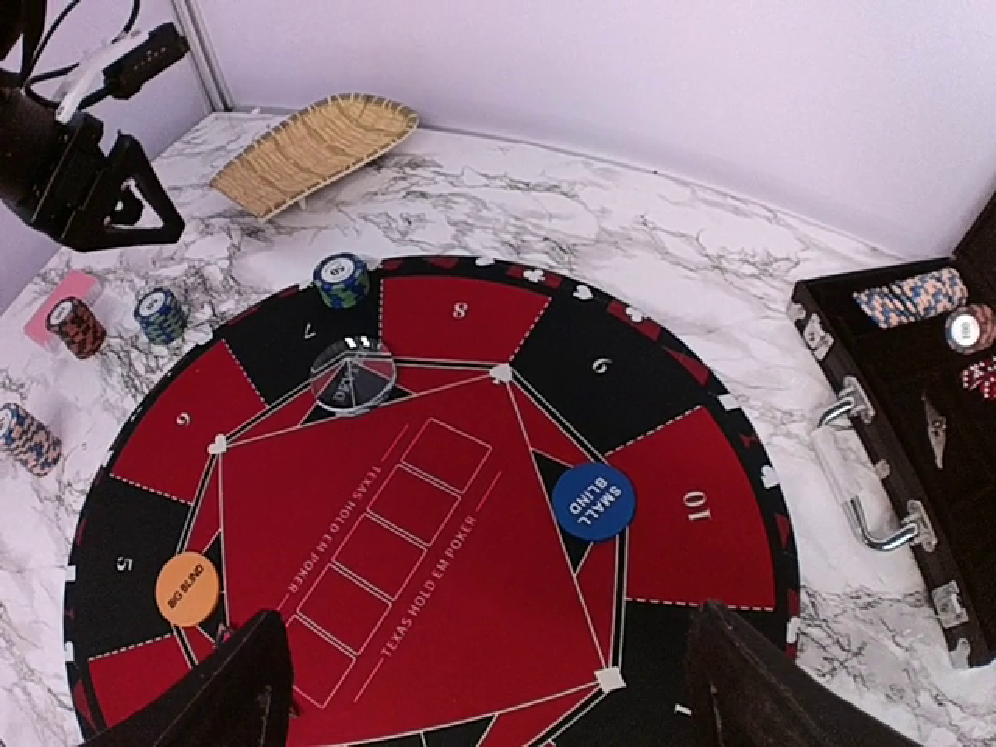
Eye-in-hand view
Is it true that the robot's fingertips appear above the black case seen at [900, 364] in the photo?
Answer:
no
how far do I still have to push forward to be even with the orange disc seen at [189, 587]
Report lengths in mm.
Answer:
131 millimeters
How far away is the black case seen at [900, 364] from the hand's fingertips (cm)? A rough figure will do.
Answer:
37 centimeters
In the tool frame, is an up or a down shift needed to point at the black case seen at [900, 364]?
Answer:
down
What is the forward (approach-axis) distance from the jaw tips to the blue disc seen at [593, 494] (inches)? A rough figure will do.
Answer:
7 inches
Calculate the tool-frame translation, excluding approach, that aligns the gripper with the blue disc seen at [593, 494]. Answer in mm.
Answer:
63 millimeters to the right; 109 millimeters down
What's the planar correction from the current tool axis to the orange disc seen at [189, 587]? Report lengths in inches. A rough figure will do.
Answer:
7 inches to the left; 6 inches down
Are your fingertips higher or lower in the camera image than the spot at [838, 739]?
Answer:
higher
